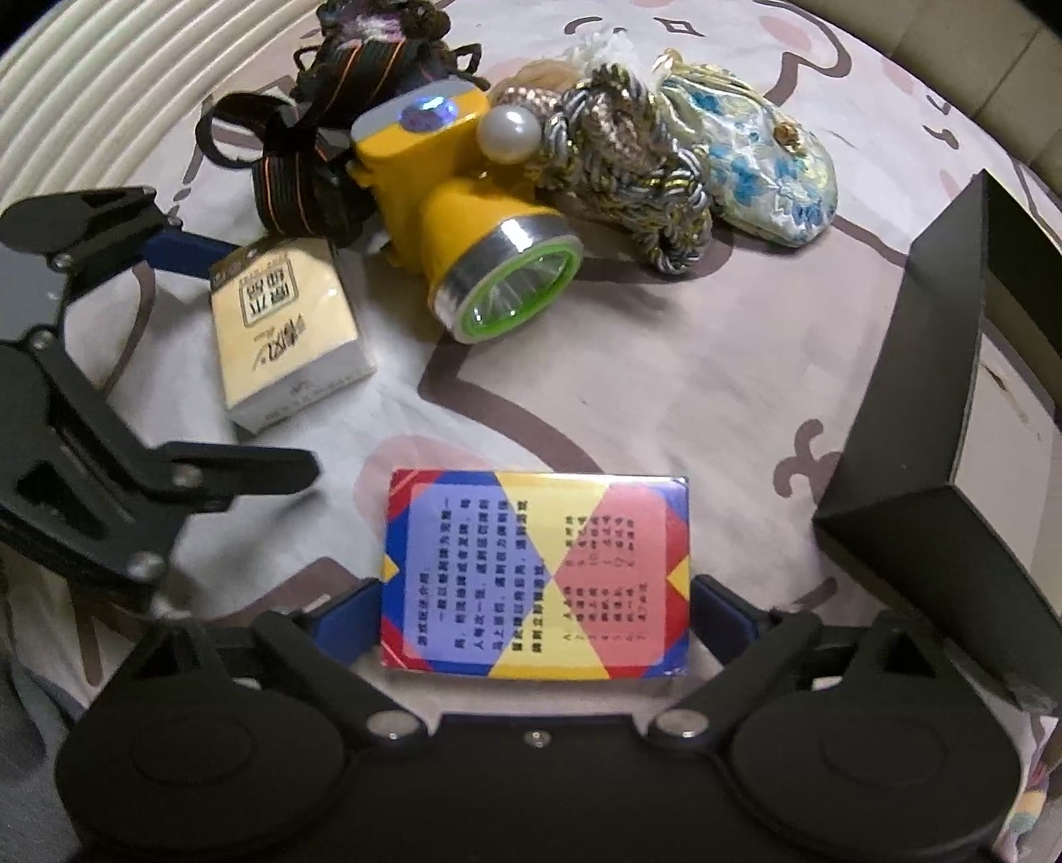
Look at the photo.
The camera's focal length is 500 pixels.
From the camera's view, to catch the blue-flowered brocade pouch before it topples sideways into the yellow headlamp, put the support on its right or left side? left
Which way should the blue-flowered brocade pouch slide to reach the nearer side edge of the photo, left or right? right
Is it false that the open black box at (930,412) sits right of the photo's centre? no
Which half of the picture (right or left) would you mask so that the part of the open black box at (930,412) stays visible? left
